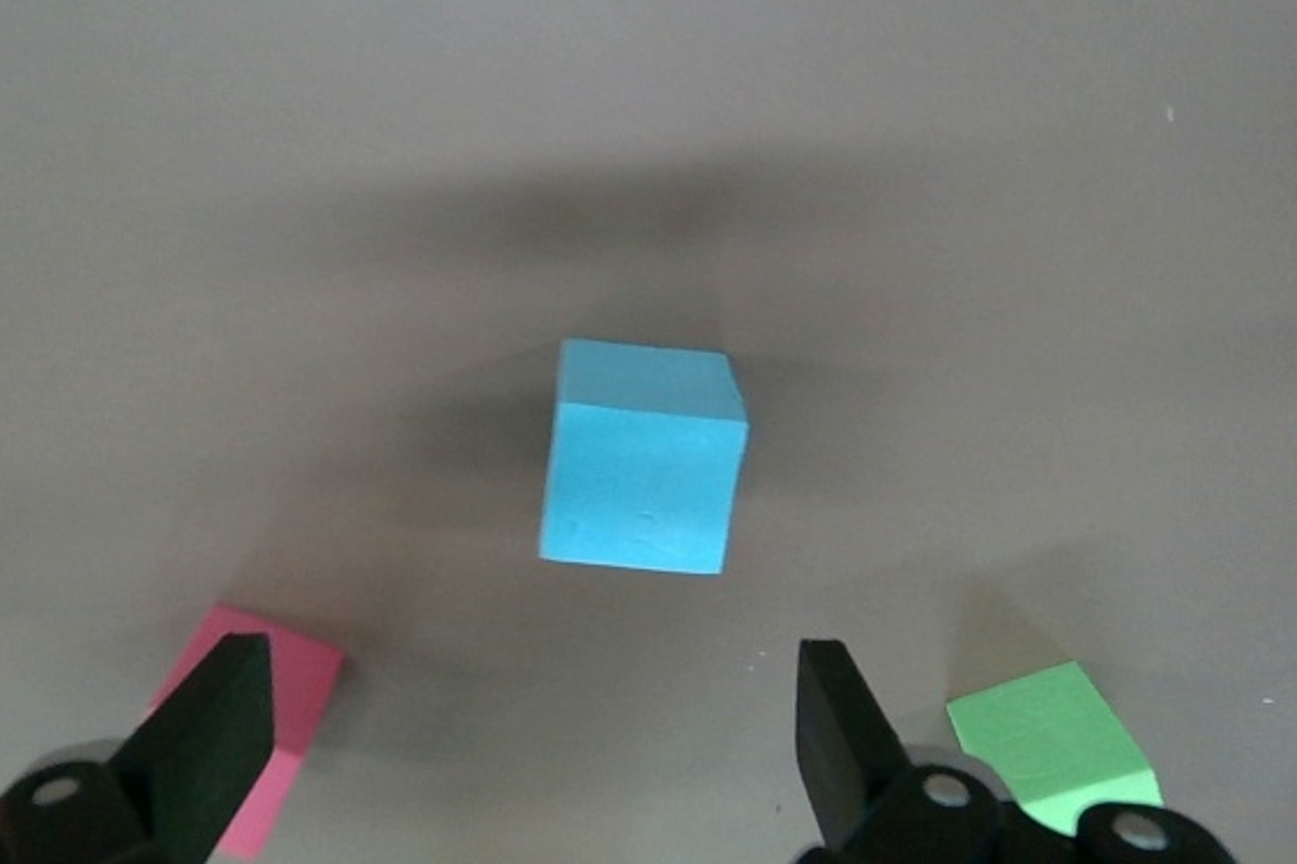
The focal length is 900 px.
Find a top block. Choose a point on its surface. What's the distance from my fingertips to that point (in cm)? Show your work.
Where the fingertips would meet: pixel (538, 658), depth ≈ 16.4 cm
Top block: pixel (650, 420), depth ≈ 28.1 cm
Forward = object depth - fingertip depth = 28.1 - 16.4 = 11.7 cm
Right of the fingertips ≈ 2.8 cm
Down from the fingertips ≈ -3.1 cm
Total distance = √(forward² + right² + down²) = √(11.7² + 2.8² + (-3.1)²) = 12.4 cm
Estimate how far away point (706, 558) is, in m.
0.297
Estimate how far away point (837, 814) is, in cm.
12.4
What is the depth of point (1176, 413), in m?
0.350
